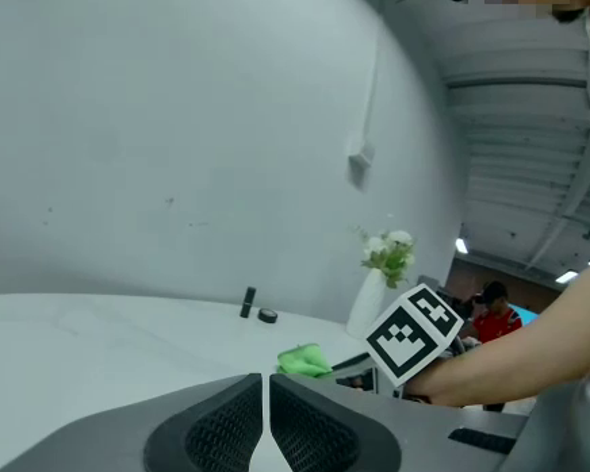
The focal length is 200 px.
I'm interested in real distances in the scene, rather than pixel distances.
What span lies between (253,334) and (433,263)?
155.6 cm

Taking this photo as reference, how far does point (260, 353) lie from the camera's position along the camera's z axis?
0.320 m

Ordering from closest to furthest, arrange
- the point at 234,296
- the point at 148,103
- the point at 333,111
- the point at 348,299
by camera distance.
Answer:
the point at 148,103 < the point at 234,296 < the point at 333,111 < the point at 348,299

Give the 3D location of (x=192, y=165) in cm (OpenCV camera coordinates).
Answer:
(-21.6, -16.1, 41.0)

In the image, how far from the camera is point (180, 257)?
1.362 feet

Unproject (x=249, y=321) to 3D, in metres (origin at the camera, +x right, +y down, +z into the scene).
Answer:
(-0.101, 0.195, 0.432)

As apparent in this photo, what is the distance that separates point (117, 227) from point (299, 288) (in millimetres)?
537

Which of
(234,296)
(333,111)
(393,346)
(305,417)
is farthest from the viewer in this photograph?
(333,111)

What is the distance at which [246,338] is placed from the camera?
35.4 centimetres

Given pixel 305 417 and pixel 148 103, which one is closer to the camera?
pixel 305 417

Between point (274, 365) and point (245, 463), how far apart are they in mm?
262

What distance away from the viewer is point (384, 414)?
58 mm

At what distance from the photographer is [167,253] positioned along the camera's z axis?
0.395 metres

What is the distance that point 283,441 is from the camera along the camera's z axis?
0.234 feet

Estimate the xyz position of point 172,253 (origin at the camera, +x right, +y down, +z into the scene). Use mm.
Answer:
(-271, 32, 403)

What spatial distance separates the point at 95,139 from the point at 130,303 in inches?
13.31

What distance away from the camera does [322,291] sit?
2.369ft

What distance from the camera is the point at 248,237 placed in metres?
0.518

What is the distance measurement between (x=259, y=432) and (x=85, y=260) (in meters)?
0.460

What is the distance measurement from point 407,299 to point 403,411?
0.146 metres

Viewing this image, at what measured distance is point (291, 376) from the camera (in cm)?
8.9

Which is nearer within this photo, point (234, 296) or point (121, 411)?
point (121, 411)
